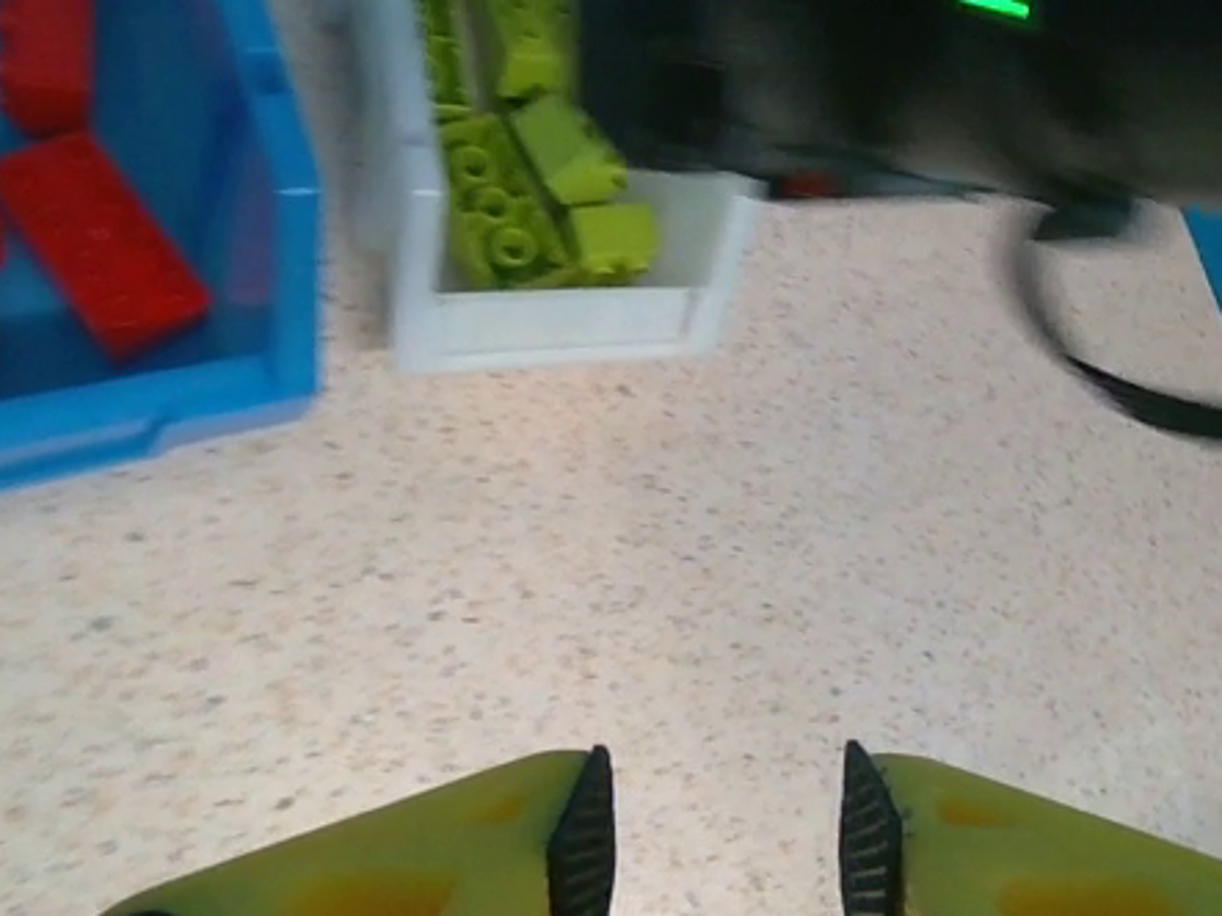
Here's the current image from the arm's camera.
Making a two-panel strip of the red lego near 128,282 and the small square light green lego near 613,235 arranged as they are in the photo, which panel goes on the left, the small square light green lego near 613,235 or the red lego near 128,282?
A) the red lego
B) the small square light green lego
A
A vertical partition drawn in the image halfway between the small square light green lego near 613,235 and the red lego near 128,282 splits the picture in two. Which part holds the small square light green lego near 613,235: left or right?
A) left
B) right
B
